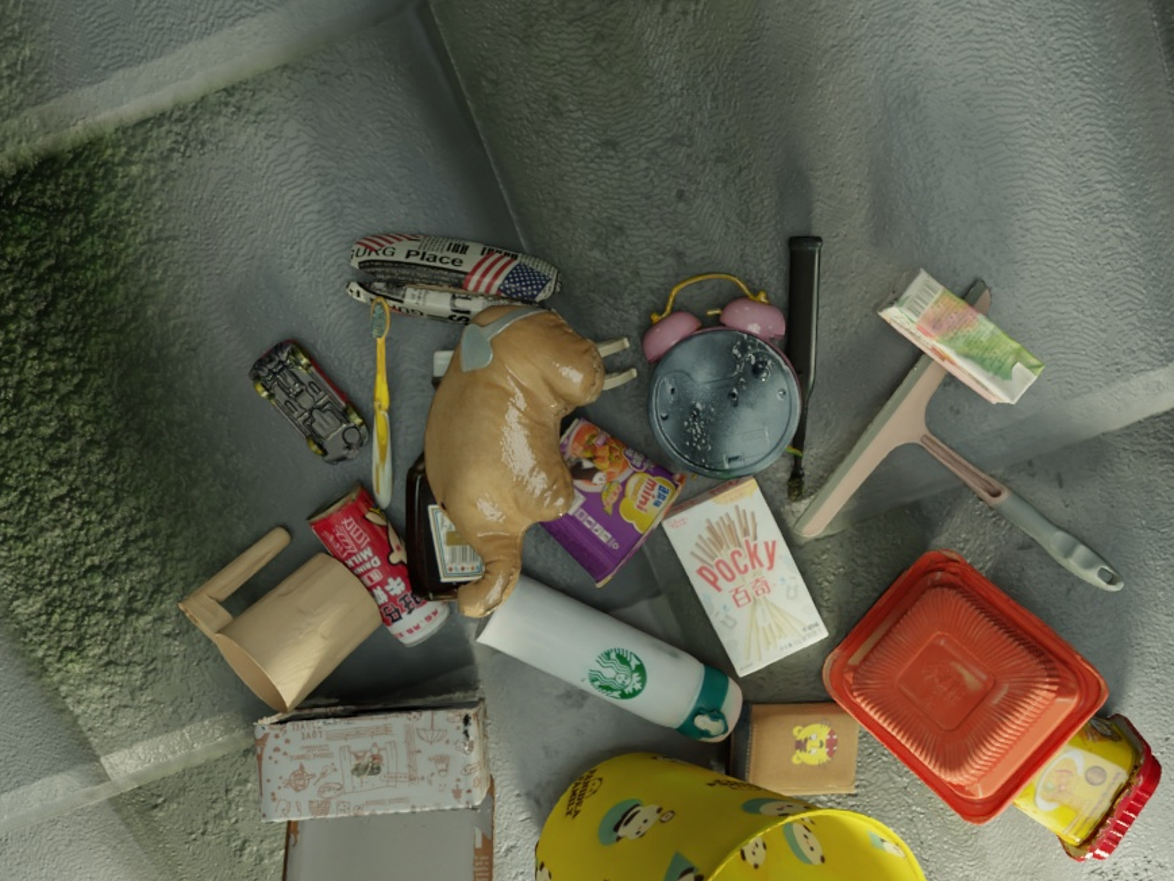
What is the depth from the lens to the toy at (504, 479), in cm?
90.3
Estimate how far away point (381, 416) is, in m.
0.954
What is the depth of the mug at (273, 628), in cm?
98.5
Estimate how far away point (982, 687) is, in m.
0.958
